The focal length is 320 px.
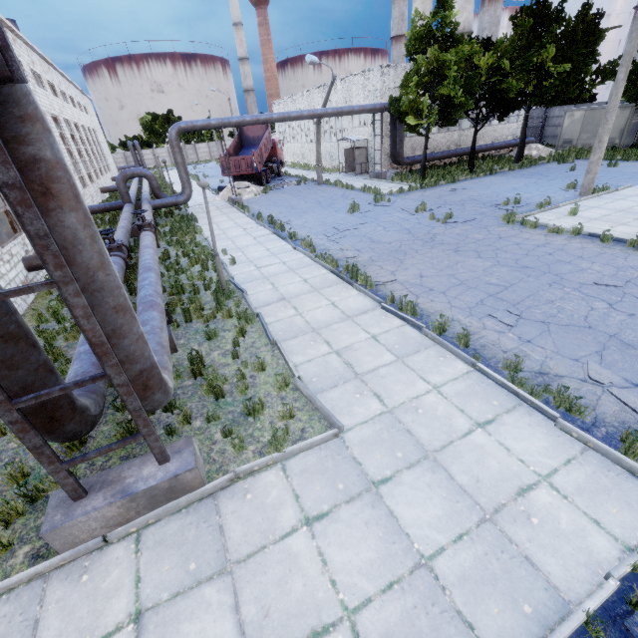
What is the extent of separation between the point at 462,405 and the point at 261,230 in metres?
13.5

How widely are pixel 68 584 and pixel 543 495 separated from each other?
586cm

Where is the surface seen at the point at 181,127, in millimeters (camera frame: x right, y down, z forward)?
(-8265, -11571, 19234)

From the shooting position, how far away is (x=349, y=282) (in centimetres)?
983

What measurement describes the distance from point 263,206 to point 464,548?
21494 millimetres

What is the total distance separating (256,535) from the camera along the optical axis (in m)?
3.98

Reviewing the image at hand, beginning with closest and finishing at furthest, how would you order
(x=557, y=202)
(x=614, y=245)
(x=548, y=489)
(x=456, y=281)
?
1. (x=548, y=489)
2. (x=456, y=281)
3. (x=614, y=245)
4. (x=557, y=202)

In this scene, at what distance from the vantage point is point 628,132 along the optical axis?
26.9 m

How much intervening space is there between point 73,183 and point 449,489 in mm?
5555

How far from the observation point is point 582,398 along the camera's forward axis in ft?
15.9

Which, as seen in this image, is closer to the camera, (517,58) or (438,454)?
(438,454)

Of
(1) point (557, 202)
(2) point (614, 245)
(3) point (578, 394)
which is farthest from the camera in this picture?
(1) point (557, 202)

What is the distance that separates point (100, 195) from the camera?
30.6 metres

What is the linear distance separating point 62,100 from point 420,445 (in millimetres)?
39334

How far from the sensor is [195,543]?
13.0 ft

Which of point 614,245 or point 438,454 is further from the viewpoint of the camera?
point 614,245

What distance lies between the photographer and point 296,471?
184 inches

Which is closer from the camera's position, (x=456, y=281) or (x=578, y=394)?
(x=578, y=394)

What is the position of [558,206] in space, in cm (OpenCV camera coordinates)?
(1116, -522, 1484)

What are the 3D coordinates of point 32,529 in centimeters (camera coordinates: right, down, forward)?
(-388, 285, 432)

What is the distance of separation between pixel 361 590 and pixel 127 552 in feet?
9.47

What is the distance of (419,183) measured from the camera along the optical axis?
23.2 metres

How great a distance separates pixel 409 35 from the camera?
19531 millimetres
